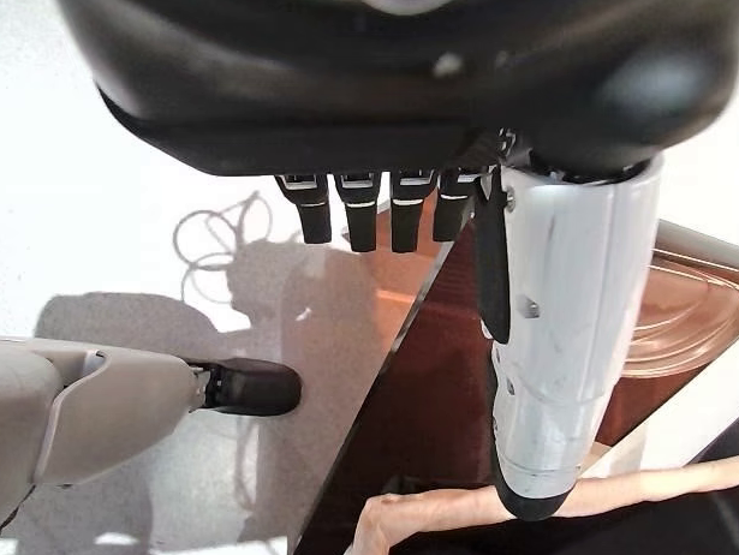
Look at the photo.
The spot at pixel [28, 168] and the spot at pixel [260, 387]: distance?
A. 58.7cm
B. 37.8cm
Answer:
B
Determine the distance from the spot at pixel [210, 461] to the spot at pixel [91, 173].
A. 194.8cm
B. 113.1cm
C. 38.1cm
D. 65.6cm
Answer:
C
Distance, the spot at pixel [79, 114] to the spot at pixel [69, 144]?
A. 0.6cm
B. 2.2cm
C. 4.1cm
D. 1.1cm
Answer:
C
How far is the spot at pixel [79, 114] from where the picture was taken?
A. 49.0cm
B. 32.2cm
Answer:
A
